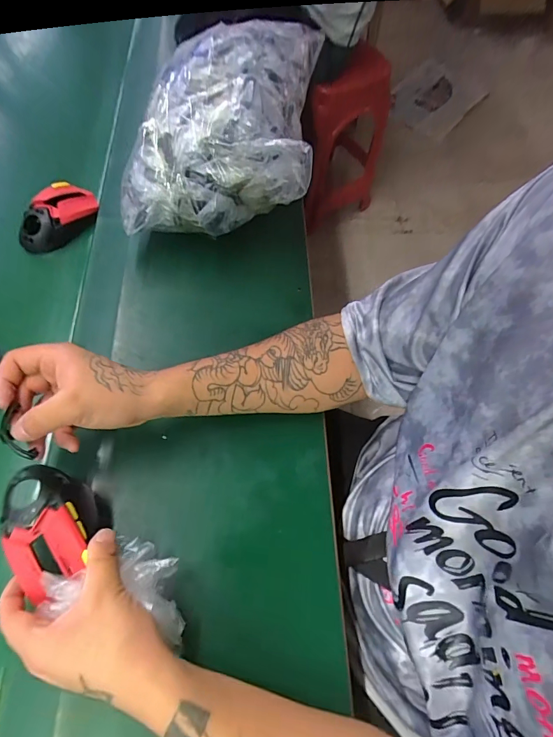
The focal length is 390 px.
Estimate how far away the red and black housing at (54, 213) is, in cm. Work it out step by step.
Opposite edges: (22, 247), (90, 191)
Real size: about 12.0 cm
Apparent size = sqrt((90 - 22)^2 + (247 - 191)^2) = 88 px
Distance from the camera = focal length * real size / apparent size = 390 * 12.0 / 88 = 53.2 cm
